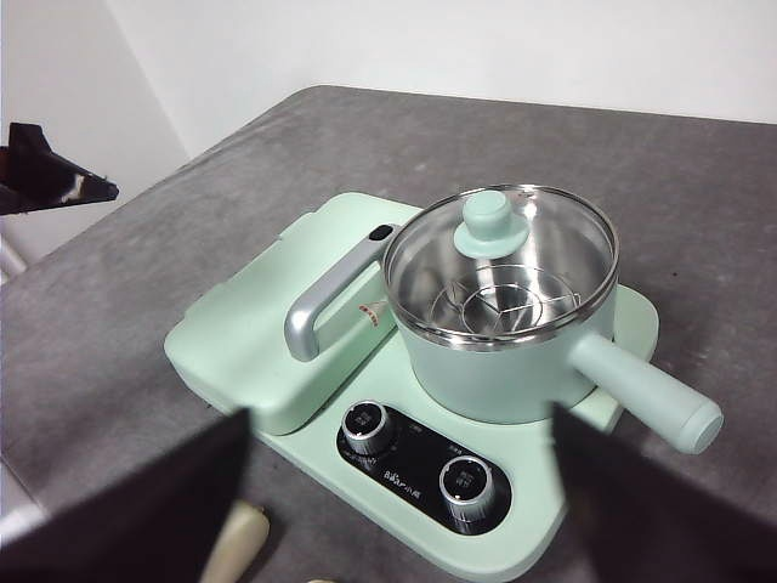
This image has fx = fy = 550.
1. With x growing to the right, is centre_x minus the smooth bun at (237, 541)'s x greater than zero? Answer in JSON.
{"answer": "yes"}
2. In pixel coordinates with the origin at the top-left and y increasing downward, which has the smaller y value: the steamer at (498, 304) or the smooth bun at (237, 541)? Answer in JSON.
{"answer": "the steamer"}
